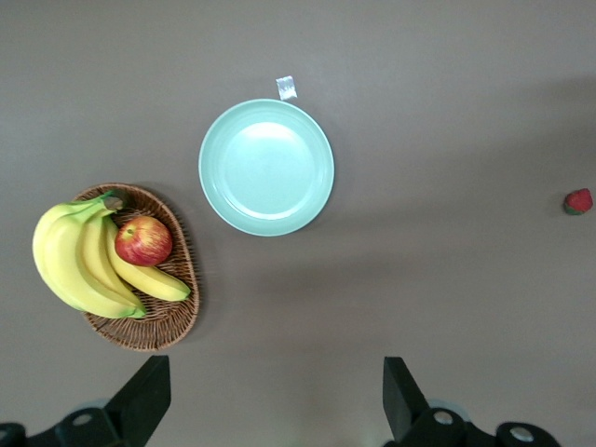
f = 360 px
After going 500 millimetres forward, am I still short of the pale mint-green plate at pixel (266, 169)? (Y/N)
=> N
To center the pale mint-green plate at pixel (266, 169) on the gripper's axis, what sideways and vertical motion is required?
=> left: 42 millimetres / up: 116 millimetres
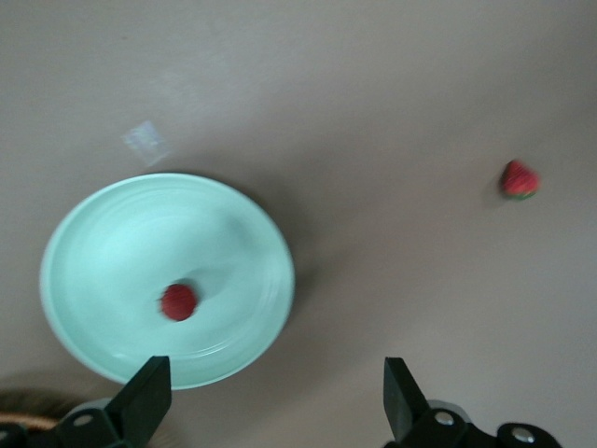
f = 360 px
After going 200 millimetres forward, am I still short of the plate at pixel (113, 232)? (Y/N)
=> N
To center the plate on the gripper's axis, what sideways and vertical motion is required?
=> left: 147 millimetres / up: 46 millimetres
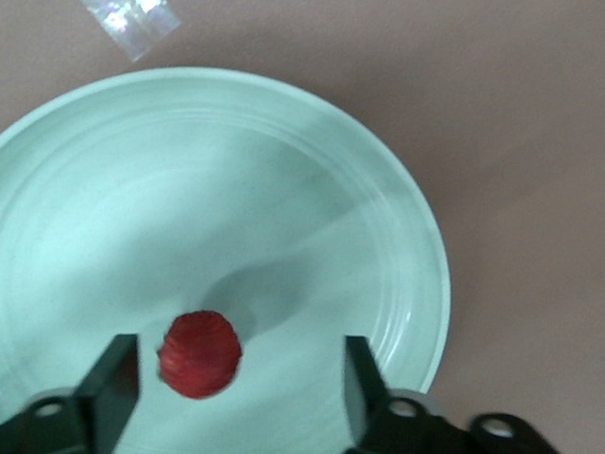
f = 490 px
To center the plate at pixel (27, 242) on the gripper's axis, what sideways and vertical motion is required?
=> left: 85 millimetres / up: 32 millimetres
